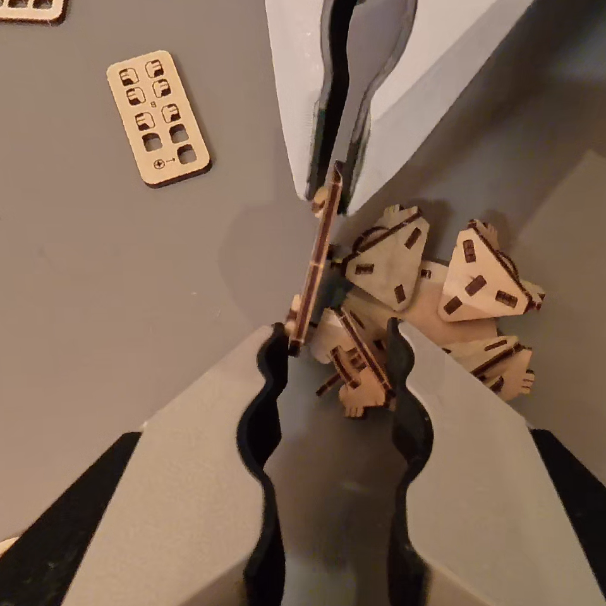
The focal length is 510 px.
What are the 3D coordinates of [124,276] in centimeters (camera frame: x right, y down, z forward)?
(-5.9, -0.7, 18.2)

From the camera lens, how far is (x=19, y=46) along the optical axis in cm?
22.1

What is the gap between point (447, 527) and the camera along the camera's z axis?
7.0 cm

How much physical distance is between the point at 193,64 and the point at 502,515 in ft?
0.66

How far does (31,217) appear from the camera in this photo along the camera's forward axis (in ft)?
0.63

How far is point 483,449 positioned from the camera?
8.6 centimetres

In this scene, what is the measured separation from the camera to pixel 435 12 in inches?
4.07

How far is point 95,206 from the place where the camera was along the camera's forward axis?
0.633ft

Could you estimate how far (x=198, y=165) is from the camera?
193mm

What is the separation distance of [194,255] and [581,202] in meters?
0.14

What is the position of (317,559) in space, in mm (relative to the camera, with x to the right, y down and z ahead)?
(5, 78, 142)

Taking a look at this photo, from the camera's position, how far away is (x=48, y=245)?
0.19 metres

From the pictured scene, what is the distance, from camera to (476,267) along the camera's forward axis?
0.483 feet

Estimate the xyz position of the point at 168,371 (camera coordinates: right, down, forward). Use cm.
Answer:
(-4.3, 2.4, 16.8)
